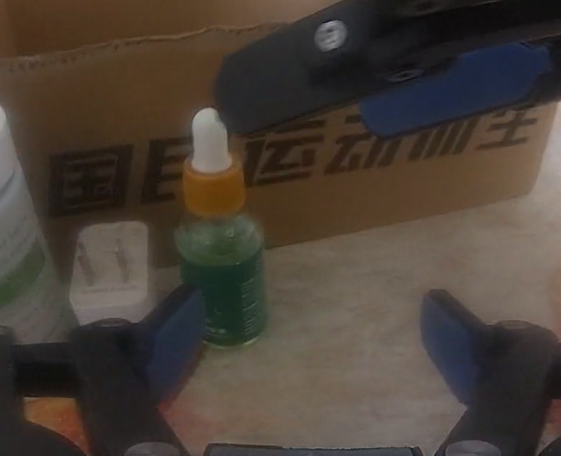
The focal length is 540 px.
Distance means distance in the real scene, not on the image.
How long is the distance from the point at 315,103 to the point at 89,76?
0.11 m

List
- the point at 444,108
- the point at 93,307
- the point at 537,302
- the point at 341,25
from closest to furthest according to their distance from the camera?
1. the point at 341,25
2. the point at 444,108
3. the point at 93,307
4. the point at 537,302

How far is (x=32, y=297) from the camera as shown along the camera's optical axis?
167 millimetres

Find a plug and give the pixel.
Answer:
(113, 270)

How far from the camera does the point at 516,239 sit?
0.26 meters

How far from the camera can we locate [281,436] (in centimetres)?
18.5

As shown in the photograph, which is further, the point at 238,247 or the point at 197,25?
the point at 197,25

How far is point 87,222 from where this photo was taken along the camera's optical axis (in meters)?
0.21

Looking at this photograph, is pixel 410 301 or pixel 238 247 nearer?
pixel 238 247

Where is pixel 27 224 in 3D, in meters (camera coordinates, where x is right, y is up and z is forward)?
(-0.082, 0.000, 0.162)

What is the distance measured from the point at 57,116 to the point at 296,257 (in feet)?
0.41

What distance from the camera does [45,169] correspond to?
19.4cm

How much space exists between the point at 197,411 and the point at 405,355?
0.08 meters

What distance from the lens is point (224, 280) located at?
0.19 meters

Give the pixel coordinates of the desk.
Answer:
(384, 273)

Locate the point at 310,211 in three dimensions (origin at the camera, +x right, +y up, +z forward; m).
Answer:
(0.014, 0.007, 0.247)

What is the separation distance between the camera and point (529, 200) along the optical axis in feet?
0.93

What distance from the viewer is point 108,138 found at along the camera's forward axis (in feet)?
0.64

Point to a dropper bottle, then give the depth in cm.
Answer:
(221, 252), 18.2 cm

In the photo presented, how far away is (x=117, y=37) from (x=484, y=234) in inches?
11.10
